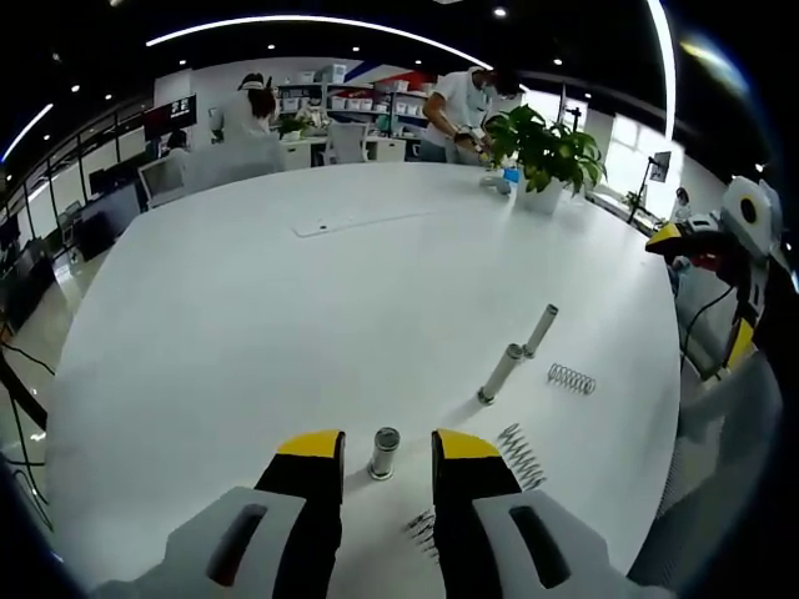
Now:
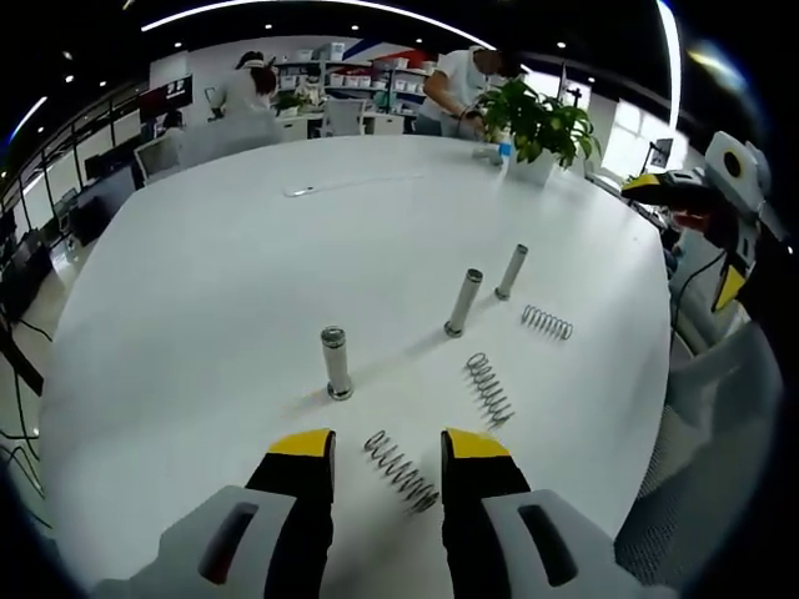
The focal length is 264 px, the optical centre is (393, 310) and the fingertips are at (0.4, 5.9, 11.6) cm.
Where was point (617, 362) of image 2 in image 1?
[635, 409]
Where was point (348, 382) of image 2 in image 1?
[389, 465]
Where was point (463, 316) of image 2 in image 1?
[498, 386]
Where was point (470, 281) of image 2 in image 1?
[509, 357]
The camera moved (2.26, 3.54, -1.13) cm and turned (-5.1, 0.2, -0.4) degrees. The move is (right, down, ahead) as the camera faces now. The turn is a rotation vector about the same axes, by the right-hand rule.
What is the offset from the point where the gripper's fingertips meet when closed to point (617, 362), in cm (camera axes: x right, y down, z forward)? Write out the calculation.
Same point in image 1: (635, 409)
Lens distortion: too large to triangulate
Depth by eye ≈ 19.6 cm
Right of the camera ≈ 23.3 cm
Down from the camera ≈ 5.5 cm
From the fingertips = (right, down, depth) − fingertips = (23.3, 5.5, 19.6) − (0.4, 5.9, 11.6) = (22.9, -0.4, 8.0) cm
Between the fingers? no
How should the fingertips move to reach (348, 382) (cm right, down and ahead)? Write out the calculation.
Same point in image 1: (389, 465)
Lens distortion: too large to triangulate
Depth by eye ≈ 15.3 cm
Right of the camera ≈ -2.7 cm
Down from the camera ≈ 4.4 cm
From the fingertips = (right, down, depth) − fingertips = (-2.7, 4.4, 15.3) − (0.4, 5.9, 11.6) = (-3.1, -1.5, 3.7) cm
Between the fingers? no
